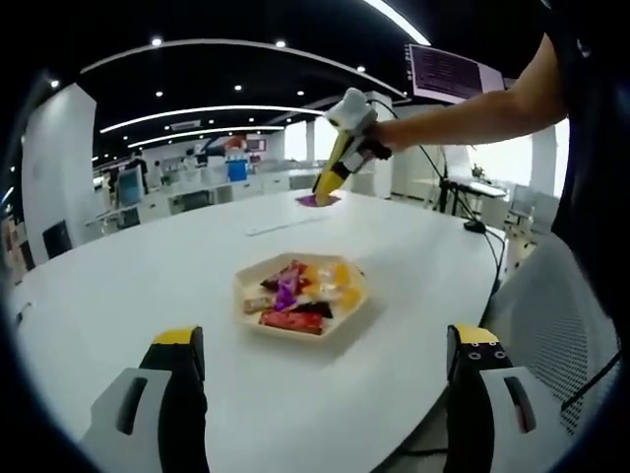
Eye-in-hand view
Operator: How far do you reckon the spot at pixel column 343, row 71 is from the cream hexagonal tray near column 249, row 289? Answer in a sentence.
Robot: The distance separating the spot at pixel column 343, row 71 and the cream hexagonal tray near column 249, row 289 is roughly 4271 millimetres.
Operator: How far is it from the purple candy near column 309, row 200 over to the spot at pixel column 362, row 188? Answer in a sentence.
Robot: Taking depth into account, the purple candy near column 309, row 200 and the spot at pixel column 362, row 188 are 4000 millimetres apart.
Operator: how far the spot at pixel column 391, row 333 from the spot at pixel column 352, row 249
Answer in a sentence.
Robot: The actual distance between the spot at pixel column 391, row 333 and the spot at pixel column 352, row 249 is close to 267 millimetres.
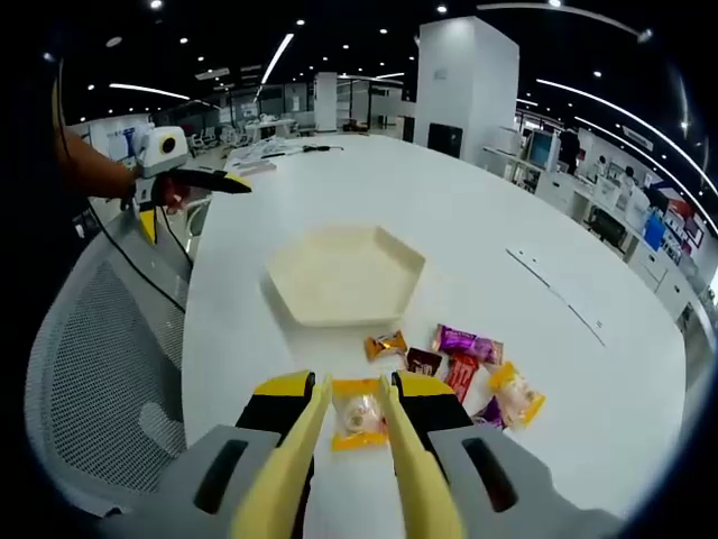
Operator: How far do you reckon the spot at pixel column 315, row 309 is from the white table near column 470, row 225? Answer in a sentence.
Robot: The distance separating the spot at pixel column 315, row 309 and the white table near column 470, row 225 is roughly 403 millimetres.
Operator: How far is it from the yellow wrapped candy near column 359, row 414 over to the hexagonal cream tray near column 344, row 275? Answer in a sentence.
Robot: Taking depth into account, the yellow wrapped candy near column 359, row 414 and the hexagonal cream tray near column 344, row 275 are 199 millimetres apart.
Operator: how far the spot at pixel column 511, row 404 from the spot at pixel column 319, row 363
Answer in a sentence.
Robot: The actual distance between the spot at pixel column 511, row 404 and the spot at pixel column 319, row 363 is close to 208 millimetres.
